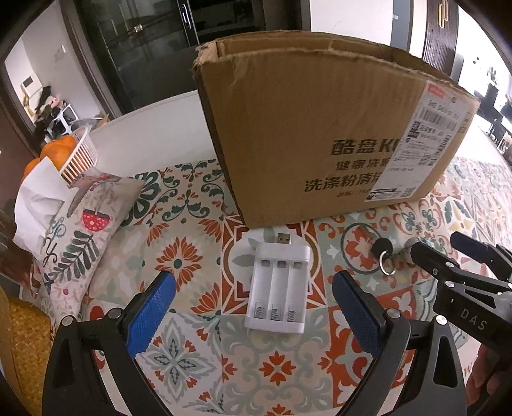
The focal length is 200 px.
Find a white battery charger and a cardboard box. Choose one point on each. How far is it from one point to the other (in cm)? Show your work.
White battery charger: at (278, 295), depth: about 15.2 cm
Cardboard box: at (322, 124), depth: about 9.5 cm
Difference in the image plane: about 11.6 cm
Depth difference = 15.2 - 9.5 = 5.7 cm
Total distance = sqrt(difference in the image plane^2 + depth difference^2) = sqrt(11.6^2 + 5.7^2) = 12.9 cm
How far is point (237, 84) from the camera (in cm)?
7.3
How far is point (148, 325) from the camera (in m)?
0.07
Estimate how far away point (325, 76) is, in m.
0.07
